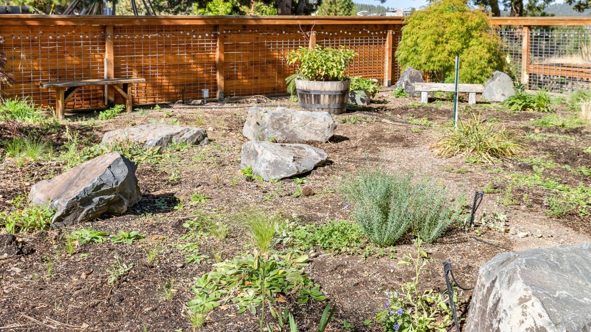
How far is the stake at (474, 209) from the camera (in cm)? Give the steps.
Endpoints: (480, 191), (469, 225)
Real span ≈ 19.6 cm
Span in pixels = √((480 − 469)² + (225 − 191)²) = 36 px
Focal length ≈ 570 px
Distance from the camera = focal length × real span ÷ span in pixels = 570 × 19.6 ÷ 36 = 310.3 cm
